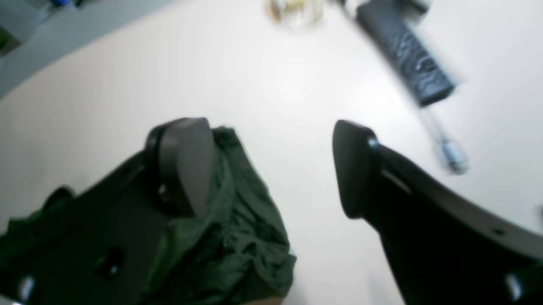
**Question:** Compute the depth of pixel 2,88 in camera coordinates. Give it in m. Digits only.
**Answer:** 0.442

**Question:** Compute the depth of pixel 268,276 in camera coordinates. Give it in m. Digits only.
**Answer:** 0.195

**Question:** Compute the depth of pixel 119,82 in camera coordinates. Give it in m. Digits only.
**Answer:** 0.374

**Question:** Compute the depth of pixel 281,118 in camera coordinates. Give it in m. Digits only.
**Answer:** 0.285

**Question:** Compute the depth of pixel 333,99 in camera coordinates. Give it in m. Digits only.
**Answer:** 0.270

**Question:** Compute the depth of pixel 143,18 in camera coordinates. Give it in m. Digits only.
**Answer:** 0.405

